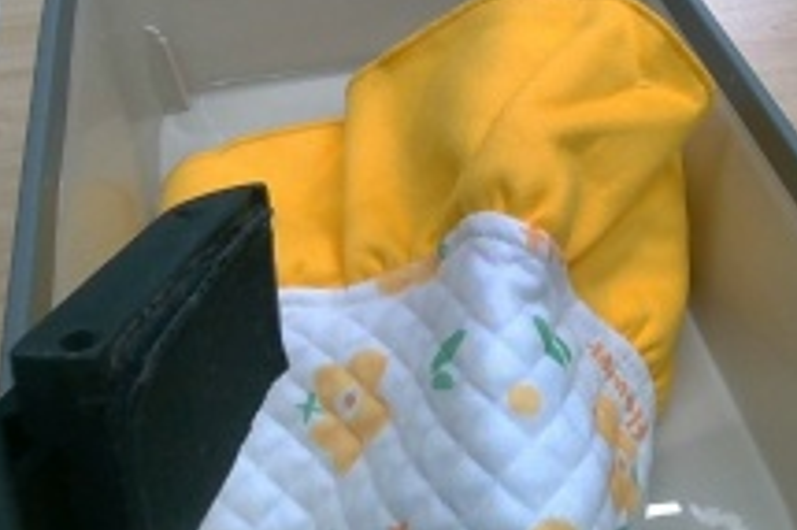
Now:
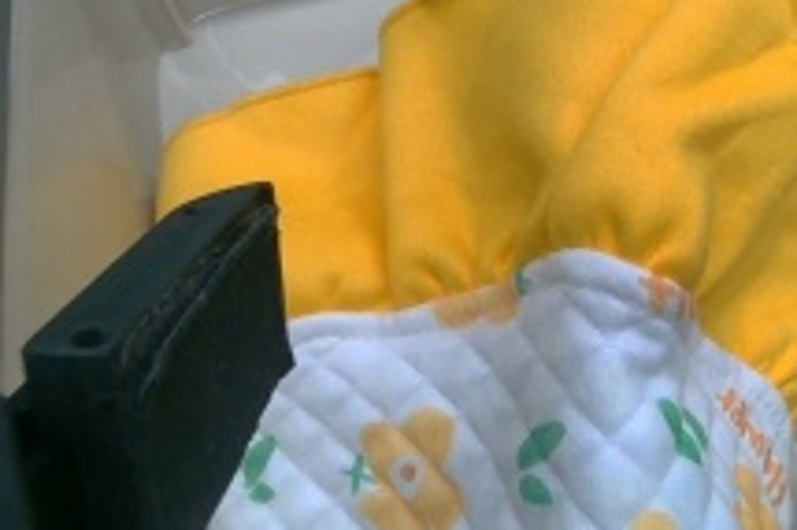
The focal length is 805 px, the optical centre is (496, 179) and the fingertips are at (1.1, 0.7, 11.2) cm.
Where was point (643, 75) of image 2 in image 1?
[529, 98]
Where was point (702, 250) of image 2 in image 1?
[568, 216]
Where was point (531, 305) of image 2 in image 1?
[448, 263]
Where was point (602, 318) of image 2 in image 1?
[495, 256]
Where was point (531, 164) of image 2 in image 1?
[452, 166]
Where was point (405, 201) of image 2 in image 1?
[359, 206]
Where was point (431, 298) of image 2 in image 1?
[375, 275]
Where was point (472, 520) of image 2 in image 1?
[396, 422]
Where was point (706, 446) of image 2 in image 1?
[571, 362]
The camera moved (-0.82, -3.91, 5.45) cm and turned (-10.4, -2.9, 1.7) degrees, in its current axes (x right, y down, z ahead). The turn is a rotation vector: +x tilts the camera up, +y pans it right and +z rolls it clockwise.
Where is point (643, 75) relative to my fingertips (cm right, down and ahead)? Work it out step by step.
In image 1: (529, 98)
Lens distortion: small
Without the rotation = (529, 98) rotated by (10.4, 2.9, -1.7) degrees = (567, -56)
Shift in y = -56 - 75 = -131 px
Pixels from centre = -56 - 179 = -235 px
Depth = (focal length × move down - pixels from centre × move ahead) / shift = (805 × (-3.91) - (-235) × 5.45) / (-131) = (-3147.55 - (-1280.75)) / (-131) = -1866.8 / (-131) = 14.3 cm
Right of the camera = (x - centre x) × depth / focal length = (643 - 496) × 14.3 / 805 = 2.6 cm
Down from the camera = (y - centre y) × depth / focal length = (75 - 179) × 14.3 / 805 = -1.8 cm
From the fingertips = (right, down, depth) - fingertips = (2.6, -1.8, 14.3) - (1.1, 0.7, 11.2) = (1.5, -2.5, 3.1) cm
Would closing now pinch that exact spot? no
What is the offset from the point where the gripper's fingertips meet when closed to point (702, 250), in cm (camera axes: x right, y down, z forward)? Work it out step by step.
In image 1: (568, 216)
Lens distortion: small
Without the rotation = (568, 216) rotated by (10.4, 2.9, -1.7) degrees = (609, 66)
Shift in y = 66 - 250 = -184 px
Pixels from centre = 66 - 179 = -113 px
Depth = (focal length × move down - pixels from centre × move ahead) / shift = (805 × (-3.91) - (-113) × 5.45) / (-184) = (-3147.55 - (-615.85)) / (-184) = -2531.7 / (-184) = 13.8 cm
Right of the camera = (x - centre x) × depth / focal length = (702 - 496) × 13.8 / 805 = 3.5 cm
Down from the camera = (y - centre y) × depth / focal length = (250 - 179) × 13.8 / 805 = 1.2 cm
From the fingertips = (right, down, depth) - fingertips = (3.5, 1.2, 13.8) - (1.1, 0.7, 11.2) = (2.4, 0.5, 2.6) cm
Would closing now pinch that exact spot? no
